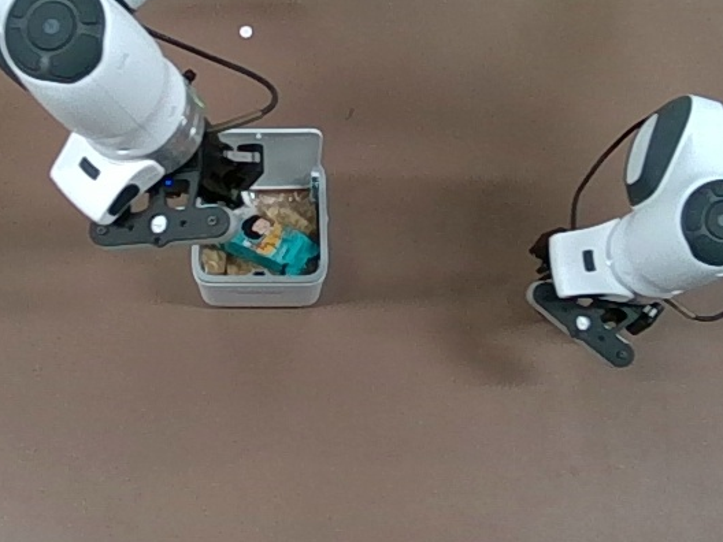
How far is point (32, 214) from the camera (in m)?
1.16
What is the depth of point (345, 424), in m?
1.06
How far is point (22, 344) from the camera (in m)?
1.10
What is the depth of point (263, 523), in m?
1.02
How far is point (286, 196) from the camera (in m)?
1.07
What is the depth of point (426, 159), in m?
1.18
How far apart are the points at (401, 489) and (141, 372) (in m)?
0.33
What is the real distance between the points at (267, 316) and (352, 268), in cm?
12.2
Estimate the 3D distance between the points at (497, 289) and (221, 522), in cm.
43.5
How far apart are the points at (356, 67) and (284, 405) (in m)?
0.47
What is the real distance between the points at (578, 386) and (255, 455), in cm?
39.0
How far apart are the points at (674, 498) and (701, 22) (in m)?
0.65
